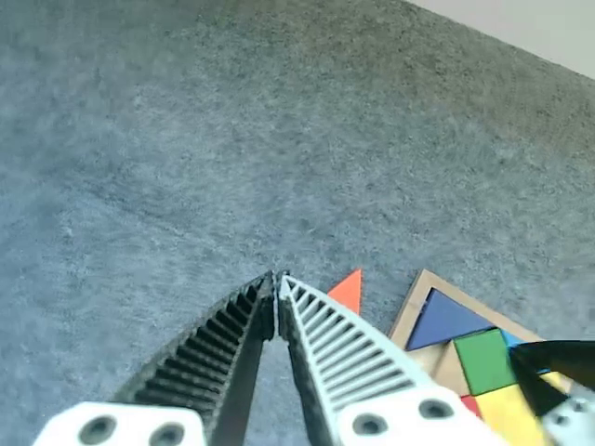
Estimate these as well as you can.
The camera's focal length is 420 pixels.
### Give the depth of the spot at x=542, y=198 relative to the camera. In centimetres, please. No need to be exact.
Maybe 35 cm.

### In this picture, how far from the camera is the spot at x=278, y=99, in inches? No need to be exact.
13 in.

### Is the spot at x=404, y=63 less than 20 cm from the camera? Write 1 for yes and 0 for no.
0

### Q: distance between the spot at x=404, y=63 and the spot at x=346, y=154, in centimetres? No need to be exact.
Around 11 cm.

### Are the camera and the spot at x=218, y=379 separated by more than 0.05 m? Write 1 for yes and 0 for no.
1

